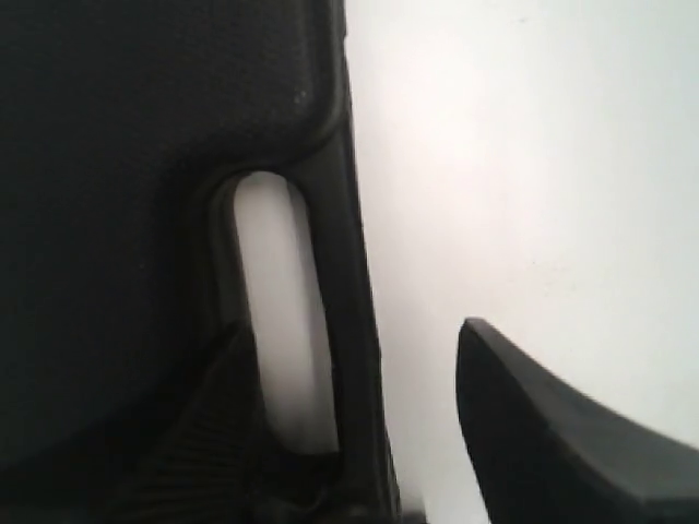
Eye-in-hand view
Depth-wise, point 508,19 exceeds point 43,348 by 42 mm.
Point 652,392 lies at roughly 192 mm from the camera.
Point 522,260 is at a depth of 183 mm.
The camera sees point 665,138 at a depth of 176 mm.
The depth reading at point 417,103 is 173 mm.
